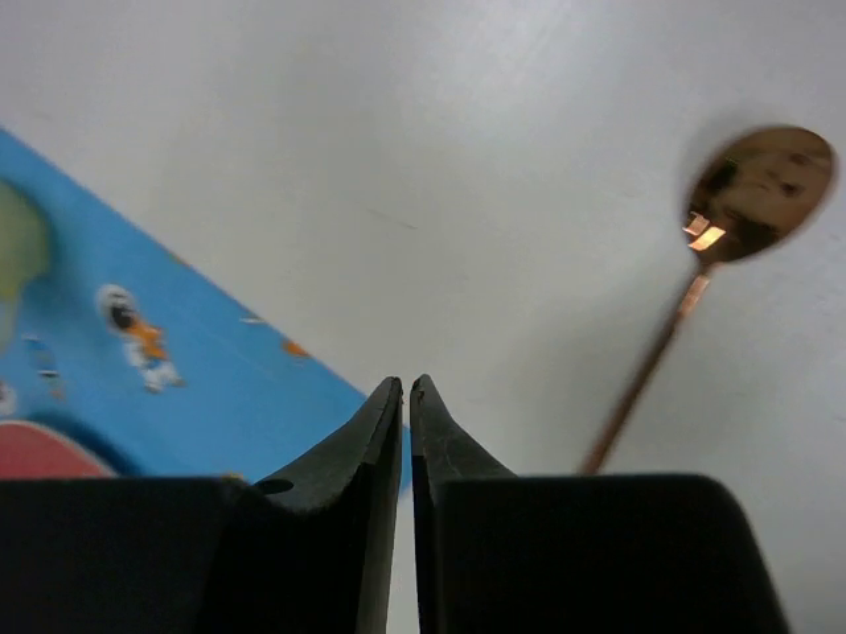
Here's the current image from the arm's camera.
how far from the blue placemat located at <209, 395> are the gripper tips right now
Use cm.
20.3 cm
